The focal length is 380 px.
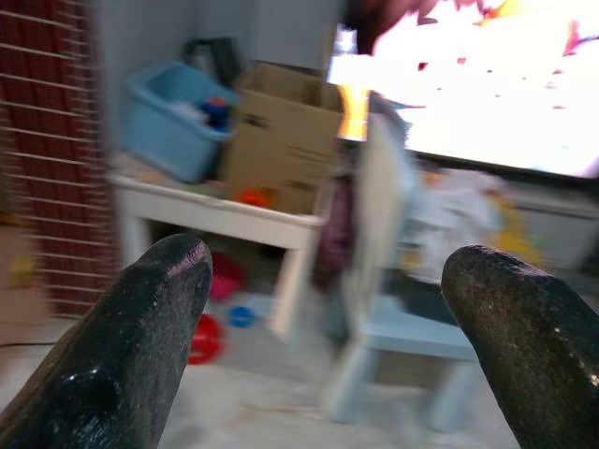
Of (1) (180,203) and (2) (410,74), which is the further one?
(2) (410,74)

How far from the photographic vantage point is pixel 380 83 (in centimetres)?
137.0

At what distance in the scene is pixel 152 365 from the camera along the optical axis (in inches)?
2.59

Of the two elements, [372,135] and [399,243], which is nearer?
[399,243]

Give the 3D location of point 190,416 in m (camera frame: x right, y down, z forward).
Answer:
(-0.254, 0.428, 0.863)

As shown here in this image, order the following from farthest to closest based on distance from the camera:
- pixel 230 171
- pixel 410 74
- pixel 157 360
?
pixel 410 74 → pixel 230 171 → pixel 157 360

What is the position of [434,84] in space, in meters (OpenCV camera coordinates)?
(0.476, -0.518, 1.375)

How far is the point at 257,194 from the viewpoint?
3.070 feet

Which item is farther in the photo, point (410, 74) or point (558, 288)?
point (410, 74)

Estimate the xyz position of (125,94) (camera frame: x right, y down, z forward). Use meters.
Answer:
(-0.419, -0.314, 0.898)

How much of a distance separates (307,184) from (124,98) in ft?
1.571

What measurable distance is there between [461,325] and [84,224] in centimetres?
92.2

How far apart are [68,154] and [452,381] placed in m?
0.967

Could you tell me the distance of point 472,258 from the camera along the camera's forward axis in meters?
0.093

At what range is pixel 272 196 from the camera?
96.1 cm

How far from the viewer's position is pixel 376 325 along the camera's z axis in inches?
32.16

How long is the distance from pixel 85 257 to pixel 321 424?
26.69 inches

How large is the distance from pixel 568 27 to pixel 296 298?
1292mm

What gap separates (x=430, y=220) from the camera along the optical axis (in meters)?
0.753

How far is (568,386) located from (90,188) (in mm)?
902

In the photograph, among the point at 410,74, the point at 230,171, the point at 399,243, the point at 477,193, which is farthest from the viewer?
the point at 410,74

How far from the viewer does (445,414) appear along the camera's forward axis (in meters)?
0.914

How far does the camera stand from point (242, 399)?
0.913 m
